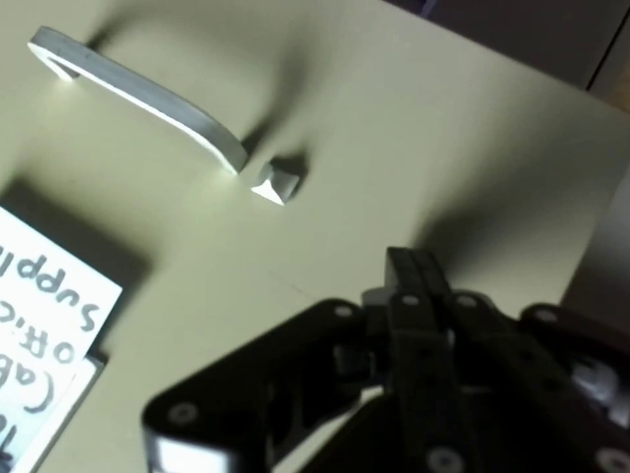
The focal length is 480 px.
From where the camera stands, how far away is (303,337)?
0.356 ft

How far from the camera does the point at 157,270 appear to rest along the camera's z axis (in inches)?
8.35

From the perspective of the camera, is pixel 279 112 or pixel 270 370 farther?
pixel 279 112

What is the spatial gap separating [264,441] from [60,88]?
8.70 inches

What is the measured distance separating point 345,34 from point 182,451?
197 millimetres

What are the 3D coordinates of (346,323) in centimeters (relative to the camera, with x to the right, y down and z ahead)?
(0.8, 2.1, 11.5)

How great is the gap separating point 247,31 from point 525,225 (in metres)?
0.155

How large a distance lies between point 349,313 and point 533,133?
13.3 cm

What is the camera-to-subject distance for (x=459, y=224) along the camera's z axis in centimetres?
19.9

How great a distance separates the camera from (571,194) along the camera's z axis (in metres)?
0.194

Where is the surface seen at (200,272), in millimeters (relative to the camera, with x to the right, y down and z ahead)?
(-50, 16, 209)

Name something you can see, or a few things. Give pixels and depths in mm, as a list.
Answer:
- small faceted knob (277,182): 206 mm
- note (2,322): 207 mm
- top drawer (218,237): 212 mm
- silvery handle (146,98): 186 mm

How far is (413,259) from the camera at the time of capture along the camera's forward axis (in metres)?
0.155

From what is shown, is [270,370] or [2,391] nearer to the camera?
[270,370]

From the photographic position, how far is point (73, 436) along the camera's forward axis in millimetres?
199

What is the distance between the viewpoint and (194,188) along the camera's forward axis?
218 mm

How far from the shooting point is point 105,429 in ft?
0.649
